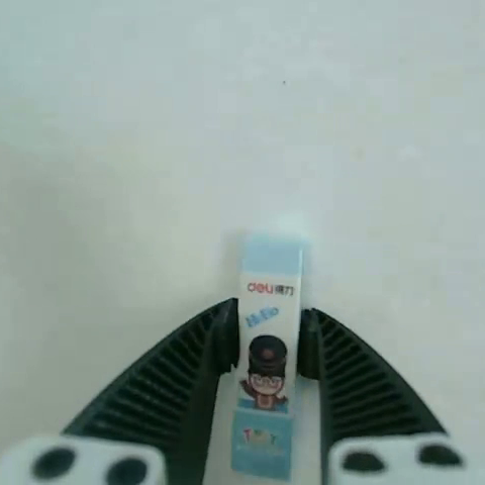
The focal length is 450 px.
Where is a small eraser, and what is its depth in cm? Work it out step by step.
Location: (272, 262)
Opposite edges: (240, 356), (296, 358)
Apparent size = √((296 − 240)² + (358 − 356)²) = 56 px
Real size ≈ 1.6 cm
Distance = focal length × real size ÷ apparent size = 450 × 1.6 ÷ 56 = 12.9 cm
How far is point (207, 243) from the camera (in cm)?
14.5
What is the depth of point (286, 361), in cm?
12.9
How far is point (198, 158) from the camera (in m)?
0.145
